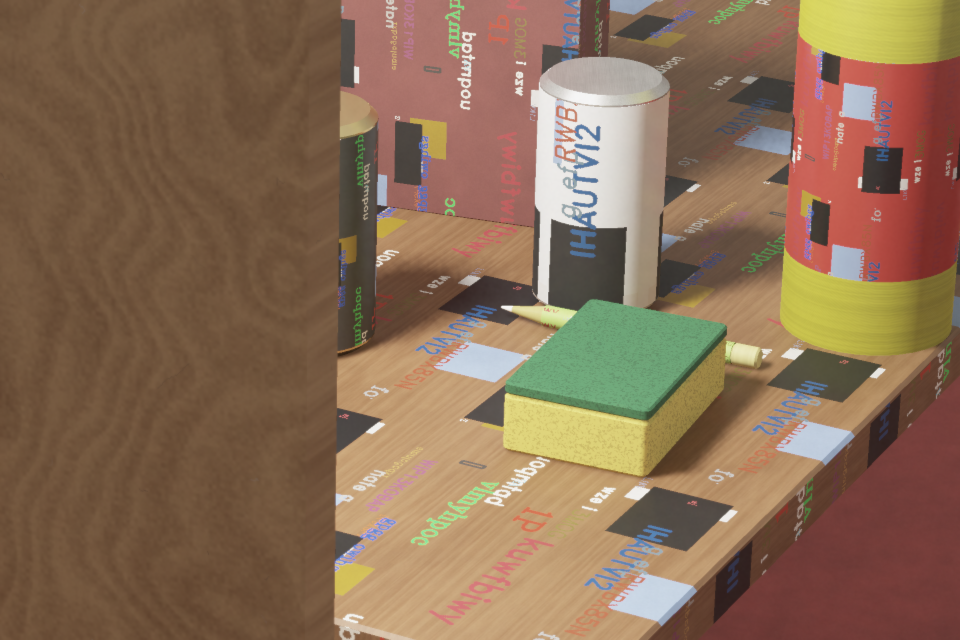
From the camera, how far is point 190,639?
3.976 ft

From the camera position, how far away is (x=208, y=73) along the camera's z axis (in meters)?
1.13

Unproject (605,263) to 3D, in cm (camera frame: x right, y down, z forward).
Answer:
(6.4, -2.9, 179.5)

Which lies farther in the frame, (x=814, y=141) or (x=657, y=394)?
(x=814, y=141)

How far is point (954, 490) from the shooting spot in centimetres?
308.1

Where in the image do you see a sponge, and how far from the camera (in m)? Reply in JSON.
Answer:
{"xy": [615, 387], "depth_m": 1.650}

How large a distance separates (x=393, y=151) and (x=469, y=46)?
0.08 meters

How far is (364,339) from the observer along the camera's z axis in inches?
69.50

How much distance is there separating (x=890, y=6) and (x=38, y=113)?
0.65m

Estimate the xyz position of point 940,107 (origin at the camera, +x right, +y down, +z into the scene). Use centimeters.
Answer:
(22.5, -10.4, 173.4)

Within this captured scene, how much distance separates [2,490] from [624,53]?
102.4 centimetres

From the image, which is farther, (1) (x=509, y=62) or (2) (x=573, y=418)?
(1) (x=509, y=62)

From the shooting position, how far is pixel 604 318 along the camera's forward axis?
172.4 centimetres

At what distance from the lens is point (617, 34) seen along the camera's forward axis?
222.7cm

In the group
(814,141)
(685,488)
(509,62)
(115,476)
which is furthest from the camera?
(509,62)

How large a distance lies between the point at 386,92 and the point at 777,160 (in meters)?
0.25

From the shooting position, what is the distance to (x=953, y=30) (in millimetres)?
1721

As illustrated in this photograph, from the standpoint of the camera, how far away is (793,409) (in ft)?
5.64
